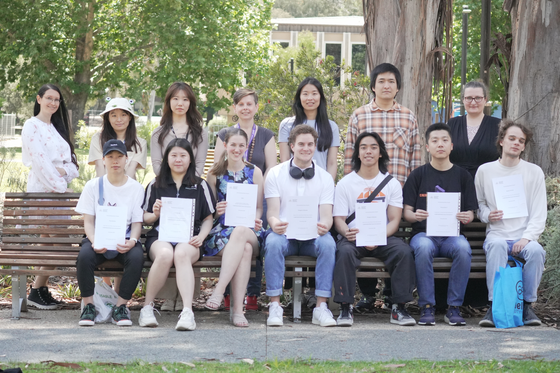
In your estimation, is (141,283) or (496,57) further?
(496,57)

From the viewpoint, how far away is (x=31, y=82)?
24.7 meters

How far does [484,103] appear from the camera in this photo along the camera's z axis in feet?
19.2

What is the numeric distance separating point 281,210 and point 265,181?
0.31 meters

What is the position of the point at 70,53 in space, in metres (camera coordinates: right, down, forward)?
(-8.81, -5.58, 25.11)

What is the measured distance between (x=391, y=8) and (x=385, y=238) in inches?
126

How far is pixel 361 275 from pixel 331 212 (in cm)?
62

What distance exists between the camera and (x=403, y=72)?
711 cm

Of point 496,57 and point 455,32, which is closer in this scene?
point 496,57

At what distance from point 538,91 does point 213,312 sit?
431 centimetres

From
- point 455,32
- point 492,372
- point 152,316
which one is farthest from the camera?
point 455,32

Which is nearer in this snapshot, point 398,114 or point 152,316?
point 152,316

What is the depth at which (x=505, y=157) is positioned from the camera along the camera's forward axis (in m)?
5.52

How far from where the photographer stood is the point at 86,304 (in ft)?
16.7

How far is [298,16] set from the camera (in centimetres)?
7944

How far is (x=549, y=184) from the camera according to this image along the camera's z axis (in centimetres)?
641

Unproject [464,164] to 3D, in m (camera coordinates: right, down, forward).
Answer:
(1.83, -0.22, 5.91)

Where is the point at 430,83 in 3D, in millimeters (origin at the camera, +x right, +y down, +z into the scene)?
(1827, -1249, 7250)

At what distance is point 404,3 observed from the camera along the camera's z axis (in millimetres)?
7008

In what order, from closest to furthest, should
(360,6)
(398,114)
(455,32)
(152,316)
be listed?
(152,316)
(398,114)
(455,32)
(360,6)

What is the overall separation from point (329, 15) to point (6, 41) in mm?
60272

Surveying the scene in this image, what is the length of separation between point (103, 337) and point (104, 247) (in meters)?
0.82

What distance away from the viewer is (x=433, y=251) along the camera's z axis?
5301 millimetres
